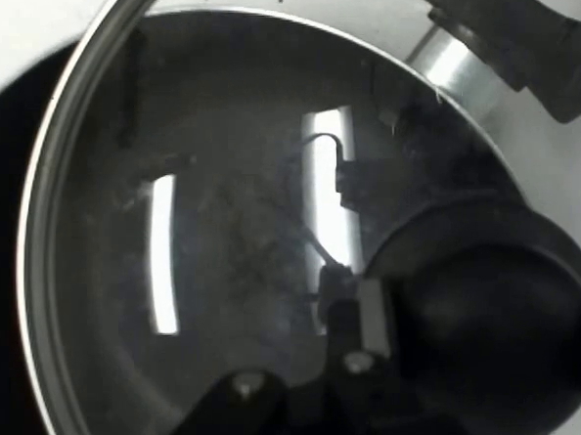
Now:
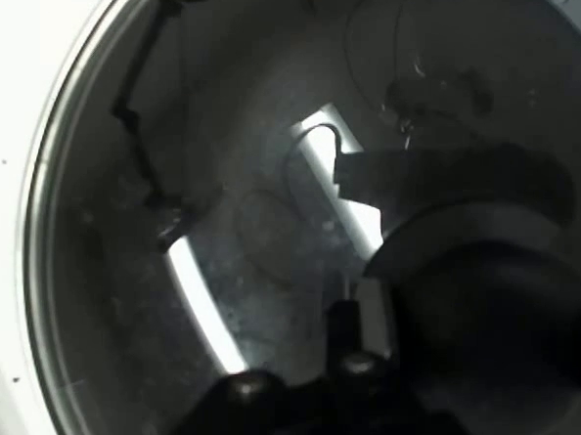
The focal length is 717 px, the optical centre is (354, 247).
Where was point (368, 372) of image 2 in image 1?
on the gripper
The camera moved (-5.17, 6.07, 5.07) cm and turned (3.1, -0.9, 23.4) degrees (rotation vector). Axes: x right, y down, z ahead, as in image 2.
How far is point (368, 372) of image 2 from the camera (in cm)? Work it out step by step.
In image 1: it moves with the camera, so can't triangulate
Depth by eye ≈ 12.3 cm
